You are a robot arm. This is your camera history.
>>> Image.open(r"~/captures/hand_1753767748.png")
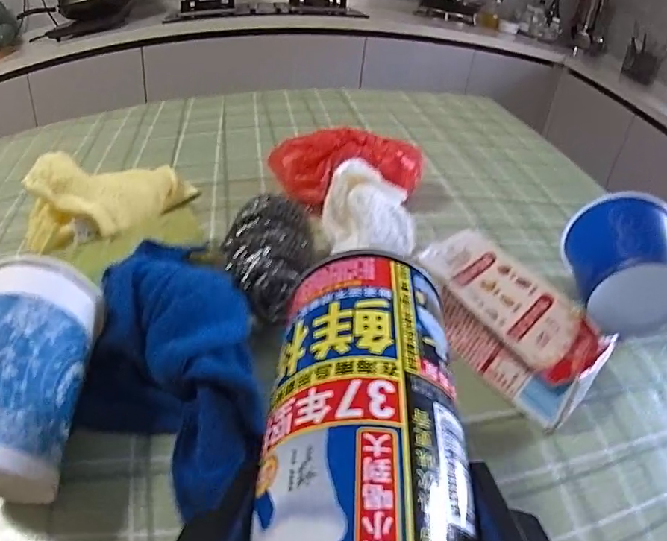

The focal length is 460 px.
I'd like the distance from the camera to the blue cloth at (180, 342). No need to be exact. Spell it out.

One hundred sixty-six millimetres.

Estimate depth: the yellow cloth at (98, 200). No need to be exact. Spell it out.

Two hundred forty-six millimetres.

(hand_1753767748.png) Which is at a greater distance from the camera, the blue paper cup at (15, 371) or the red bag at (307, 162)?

The red bag.

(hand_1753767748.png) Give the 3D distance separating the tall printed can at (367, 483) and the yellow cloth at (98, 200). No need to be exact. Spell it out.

Two hundred thirty-nine millimetres.

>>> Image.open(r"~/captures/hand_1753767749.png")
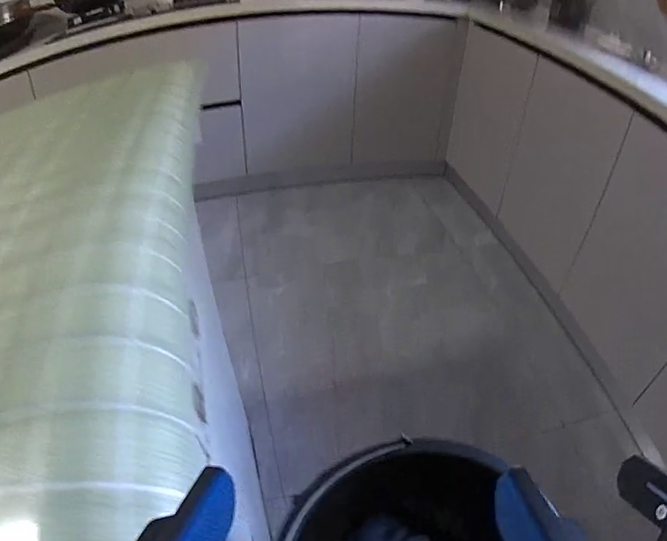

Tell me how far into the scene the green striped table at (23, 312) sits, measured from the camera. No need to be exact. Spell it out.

One hundred ninety-four millimetres.

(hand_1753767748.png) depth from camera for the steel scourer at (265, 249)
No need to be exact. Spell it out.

Two hundred eighteen millimetres.

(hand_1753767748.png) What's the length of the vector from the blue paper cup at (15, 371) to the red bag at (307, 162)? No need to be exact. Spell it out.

Two hundred seventeen millimetres.

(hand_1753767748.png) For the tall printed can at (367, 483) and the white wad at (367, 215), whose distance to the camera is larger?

The white wad.

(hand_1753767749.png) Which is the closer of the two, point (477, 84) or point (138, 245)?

Point (138, 245).

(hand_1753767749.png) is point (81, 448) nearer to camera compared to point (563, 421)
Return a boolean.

True

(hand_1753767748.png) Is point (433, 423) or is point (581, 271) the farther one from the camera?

Point (581, 271).

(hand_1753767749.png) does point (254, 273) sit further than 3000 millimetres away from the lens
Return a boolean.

False

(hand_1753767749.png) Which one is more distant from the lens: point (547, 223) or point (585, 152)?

Point (547, 223).

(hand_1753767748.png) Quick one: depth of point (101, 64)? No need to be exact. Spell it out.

One thousand two hundred ninety-seven millimetres.

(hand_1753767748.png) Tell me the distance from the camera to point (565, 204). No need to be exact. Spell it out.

Three hundred seventy millimetres.

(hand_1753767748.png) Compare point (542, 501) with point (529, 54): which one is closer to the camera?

Point (542, 501).

